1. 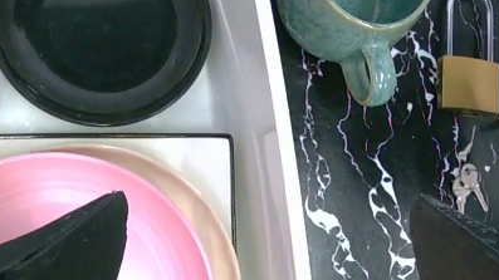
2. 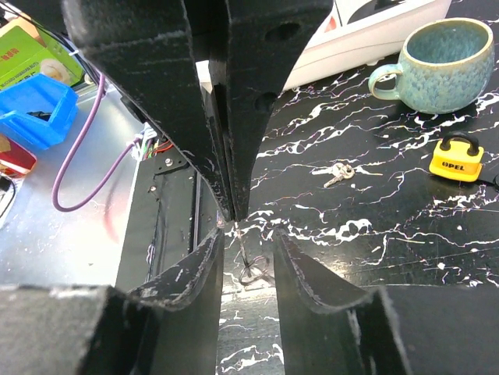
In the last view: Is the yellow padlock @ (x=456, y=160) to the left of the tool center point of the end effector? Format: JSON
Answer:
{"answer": false}
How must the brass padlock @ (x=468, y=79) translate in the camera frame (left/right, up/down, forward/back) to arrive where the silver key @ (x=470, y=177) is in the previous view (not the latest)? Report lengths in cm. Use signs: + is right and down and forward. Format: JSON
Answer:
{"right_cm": 1, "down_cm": 8, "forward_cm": 1}
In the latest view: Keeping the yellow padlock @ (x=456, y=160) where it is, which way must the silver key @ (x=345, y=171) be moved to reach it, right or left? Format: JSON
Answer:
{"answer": "right"}
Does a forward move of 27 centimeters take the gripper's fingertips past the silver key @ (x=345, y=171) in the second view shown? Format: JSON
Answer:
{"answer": true}
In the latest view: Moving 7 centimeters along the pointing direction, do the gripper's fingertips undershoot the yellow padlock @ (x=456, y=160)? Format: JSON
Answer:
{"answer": true}
